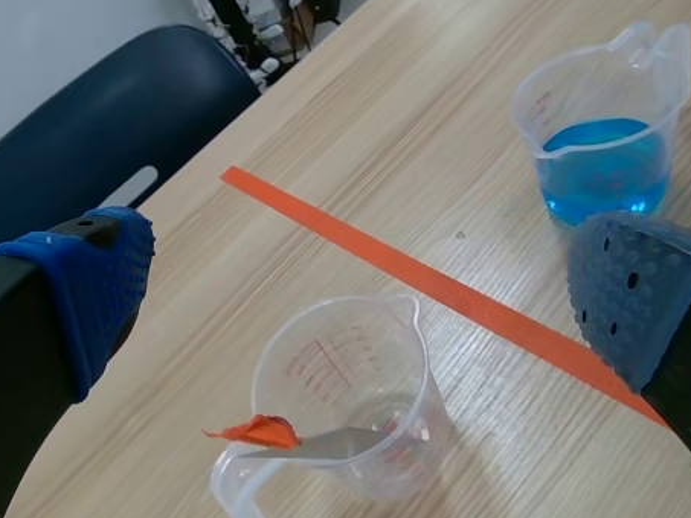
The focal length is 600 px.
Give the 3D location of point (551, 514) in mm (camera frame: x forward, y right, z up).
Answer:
(304, 101, -126)

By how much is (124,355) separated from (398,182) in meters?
0.27

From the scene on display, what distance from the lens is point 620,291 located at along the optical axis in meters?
0.11

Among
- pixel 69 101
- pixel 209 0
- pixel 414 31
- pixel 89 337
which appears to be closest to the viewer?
pixel 89 337

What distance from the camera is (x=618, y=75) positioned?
0.38 m

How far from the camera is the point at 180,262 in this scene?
529 mm

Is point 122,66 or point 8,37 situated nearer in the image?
point 122,66

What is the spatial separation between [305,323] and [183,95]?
0.50 metres

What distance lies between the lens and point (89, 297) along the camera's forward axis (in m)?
0.10

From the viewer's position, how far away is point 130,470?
1.337ft

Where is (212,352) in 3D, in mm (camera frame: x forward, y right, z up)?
(448, -100, -70)

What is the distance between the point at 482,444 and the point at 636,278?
0.26 metres

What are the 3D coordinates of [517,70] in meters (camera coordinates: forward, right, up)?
(0.529, 0.150, 0.165)

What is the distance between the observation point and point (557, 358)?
1.156 ft

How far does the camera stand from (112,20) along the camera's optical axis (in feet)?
4.85

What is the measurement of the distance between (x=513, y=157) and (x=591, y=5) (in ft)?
0.65

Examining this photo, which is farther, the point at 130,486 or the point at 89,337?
the point at 130,486

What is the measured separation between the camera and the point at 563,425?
1.078 ft

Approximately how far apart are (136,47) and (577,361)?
62.0 cm

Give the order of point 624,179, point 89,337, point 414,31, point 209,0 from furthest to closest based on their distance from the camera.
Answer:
point 209,0, point 414,31, point 624,179, point 89,337

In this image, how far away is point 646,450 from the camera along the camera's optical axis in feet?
1.01

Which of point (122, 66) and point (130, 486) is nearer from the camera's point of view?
point (130, 486)

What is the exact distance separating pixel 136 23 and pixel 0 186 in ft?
3.55
